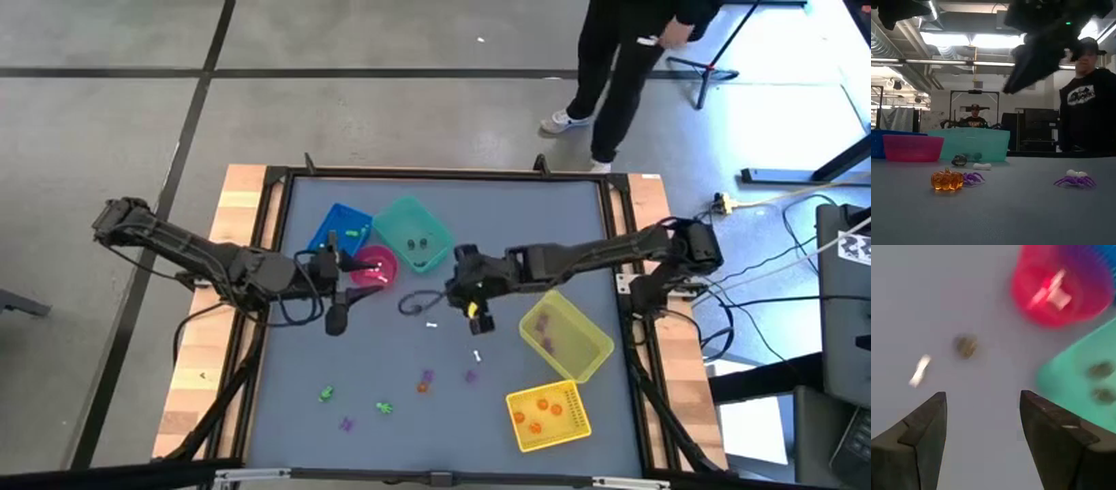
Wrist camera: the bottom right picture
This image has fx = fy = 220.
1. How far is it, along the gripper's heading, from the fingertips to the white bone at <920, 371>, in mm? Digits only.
110
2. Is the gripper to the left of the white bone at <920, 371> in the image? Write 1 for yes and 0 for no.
0
